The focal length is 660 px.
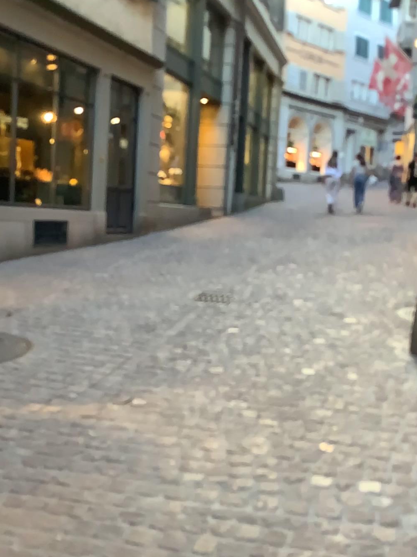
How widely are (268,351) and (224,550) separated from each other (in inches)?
88.2

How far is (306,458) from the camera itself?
284 centimetres

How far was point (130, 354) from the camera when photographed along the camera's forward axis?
14.1 feet

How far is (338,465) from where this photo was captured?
2.78 meters

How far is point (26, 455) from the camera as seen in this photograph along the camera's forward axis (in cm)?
289

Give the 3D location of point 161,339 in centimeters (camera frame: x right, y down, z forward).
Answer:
(-33, 43, 466)

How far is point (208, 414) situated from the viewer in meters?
3.35

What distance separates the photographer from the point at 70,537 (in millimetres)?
2276

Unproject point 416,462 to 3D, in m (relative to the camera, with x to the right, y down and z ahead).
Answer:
(0.89, 0.78, 2.81)

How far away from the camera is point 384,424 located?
10.5ft

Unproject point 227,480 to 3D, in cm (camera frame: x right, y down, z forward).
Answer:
(8, 81, 266)

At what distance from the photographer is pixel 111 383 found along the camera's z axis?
3790 millimetres

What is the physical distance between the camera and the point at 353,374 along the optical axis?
393 cm
